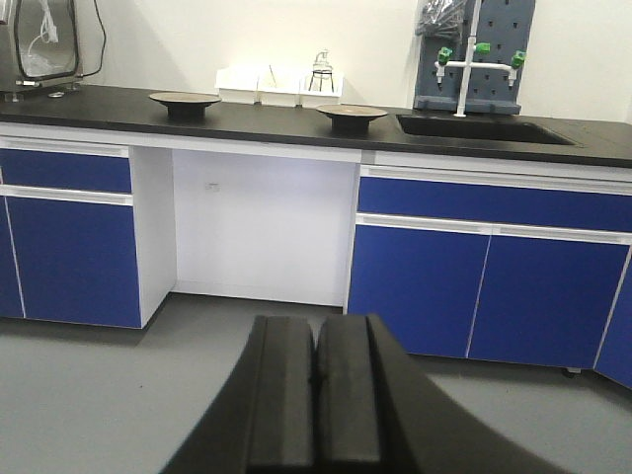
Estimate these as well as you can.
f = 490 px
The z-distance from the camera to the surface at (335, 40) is 1.97 metres.
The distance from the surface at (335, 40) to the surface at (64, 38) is 1.02 metres.
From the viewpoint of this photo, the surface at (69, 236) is 1.53 metres away.
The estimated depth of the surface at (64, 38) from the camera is 1.84 metres.
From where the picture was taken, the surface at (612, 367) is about 1.54 metres away.
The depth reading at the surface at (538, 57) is 1.96 metres.
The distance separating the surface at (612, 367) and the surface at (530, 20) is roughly 1.28 metres.
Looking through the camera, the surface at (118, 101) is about 1.72 metres away.
